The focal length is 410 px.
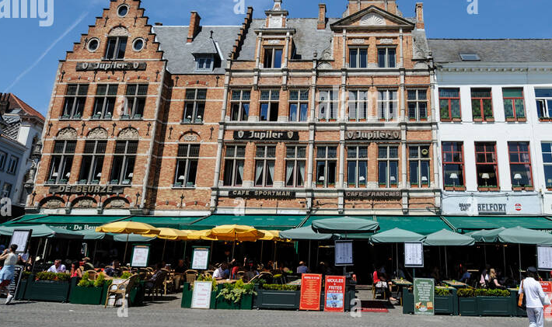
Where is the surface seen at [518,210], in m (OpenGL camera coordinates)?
(12.66, -2.52, -19.67)

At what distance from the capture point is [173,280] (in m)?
20.3

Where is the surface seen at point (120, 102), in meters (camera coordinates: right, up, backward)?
(-9.01, 3.71, -26.93)

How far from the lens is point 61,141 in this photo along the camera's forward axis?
27.3 metres

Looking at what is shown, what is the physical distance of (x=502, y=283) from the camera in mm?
16661

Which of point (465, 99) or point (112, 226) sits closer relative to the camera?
point (112, 226)

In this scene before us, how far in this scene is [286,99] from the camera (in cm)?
2462

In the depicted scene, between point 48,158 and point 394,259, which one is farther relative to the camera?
point 48,158

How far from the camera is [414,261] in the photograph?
1500cm

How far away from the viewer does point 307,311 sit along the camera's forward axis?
1465 cm

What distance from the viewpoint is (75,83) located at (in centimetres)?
2808

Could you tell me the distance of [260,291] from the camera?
1527cm

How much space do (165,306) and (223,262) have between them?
18.0 feet

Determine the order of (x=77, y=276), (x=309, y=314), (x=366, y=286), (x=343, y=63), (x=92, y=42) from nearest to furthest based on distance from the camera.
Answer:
(x=309, y=314) < (x=77, y=276) < (x=366, y=286) < (x=343, y=63) < (x=92, y=42)

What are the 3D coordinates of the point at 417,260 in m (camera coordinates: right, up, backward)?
(5.34, -3.67, -14.99)

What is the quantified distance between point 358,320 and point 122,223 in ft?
34.8

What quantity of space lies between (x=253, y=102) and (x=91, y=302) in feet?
43.4

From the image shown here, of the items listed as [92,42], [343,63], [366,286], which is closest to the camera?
[366,286]

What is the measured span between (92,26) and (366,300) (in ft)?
79.8

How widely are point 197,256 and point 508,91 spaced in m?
18.7

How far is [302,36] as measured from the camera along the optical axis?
27.9 meters

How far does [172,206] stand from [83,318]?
40.9 ft

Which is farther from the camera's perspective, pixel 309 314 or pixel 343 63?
pixel 343 63
